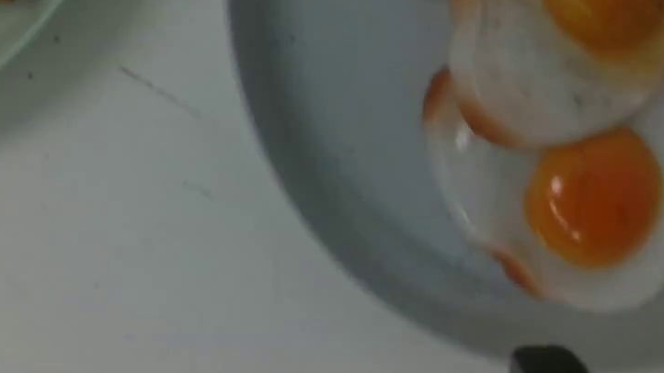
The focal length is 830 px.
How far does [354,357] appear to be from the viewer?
9.25 inches

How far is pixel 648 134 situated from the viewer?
24.1 centimetres

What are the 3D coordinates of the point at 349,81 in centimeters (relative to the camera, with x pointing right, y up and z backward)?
(0.5, 2.9, -22.9)

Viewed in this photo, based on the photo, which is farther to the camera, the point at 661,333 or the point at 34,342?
the point at 661,333

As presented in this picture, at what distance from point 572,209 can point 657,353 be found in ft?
0.185

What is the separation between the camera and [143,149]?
0.729 ft

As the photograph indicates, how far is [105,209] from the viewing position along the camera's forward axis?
0.724 feet

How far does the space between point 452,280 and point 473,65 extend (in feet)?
0.199

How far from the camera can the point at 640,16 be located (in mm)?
229

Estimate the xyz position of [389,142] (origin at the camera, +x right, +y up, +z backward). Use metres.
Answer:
(0.016, 0.012, -0.232)

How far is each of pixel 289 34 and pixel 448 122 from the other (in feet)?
0.165

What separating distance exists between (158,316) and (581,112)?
0.130 meters

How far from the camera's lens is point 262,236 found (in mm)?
229

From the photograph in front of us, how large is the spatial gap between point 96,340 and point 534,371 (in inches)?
5.95

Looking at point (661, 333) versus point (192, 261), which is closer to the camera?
point (192, 261)

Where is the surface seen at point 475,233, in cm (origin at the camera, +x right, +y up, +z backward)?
(4.0, -1.3, -23.5)

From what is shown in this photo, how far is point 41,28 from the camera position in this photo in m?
0.216

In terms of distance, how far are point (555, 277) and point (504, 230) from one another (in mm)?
20

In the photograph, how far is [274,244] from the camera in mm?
230

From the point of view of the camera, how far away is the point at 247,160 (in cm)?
22.8
